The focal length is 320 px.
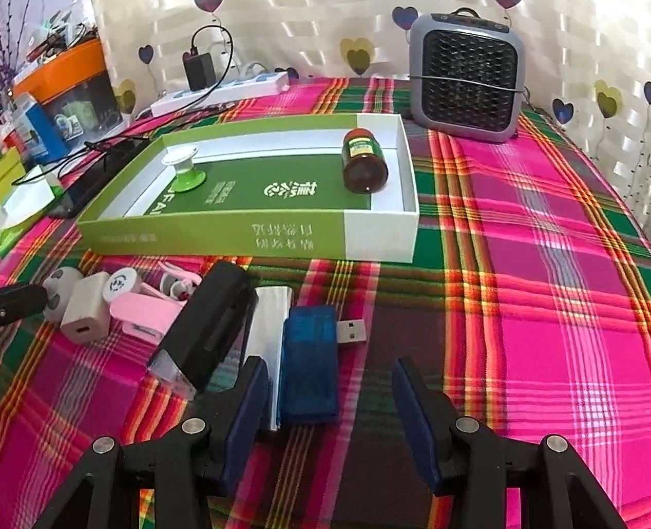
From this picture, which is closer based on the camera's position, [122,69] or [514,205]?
[514,205]

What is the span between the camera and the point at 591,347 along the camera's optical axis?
0.398 ft

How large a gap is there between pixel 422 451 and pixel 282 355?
0.241 feet

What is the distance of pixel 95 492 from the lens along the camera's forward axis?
4.2 cm

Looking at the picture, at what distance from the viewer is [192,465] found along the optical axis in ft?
0.194

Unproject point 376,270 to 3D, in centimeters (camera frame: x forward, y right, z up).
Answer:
(17.2, 2.8, -0.3)

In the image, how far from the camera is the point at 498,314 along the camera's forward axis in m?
0.144

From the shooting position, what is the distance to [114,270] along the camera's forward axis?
19.3 cm

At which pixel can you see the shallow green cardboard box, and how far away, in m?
(247, 243), 0.177 m

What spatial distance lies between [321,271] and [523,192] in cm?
18.3

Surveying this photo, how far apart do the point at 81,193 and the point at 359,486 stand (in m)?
0.391

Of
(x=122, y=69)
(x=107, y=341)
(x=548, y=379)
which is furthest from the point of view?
(x=122, y=69)

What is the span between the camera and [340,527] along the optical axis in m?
0.086

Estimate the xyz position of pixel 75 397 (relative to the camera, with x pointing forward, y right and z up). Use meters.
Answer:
(0.125, -0.142, -0.072)

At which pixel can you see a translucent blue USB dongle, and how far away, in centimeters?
(310, 358), 12.3 centimeters

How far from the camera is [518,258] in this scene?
6.66 inches

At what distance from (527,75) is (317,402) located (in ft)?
1.940

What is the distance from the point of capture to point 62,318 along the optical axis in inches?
6.08

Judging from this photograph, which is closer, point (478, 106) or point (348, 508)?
point (348, 508)
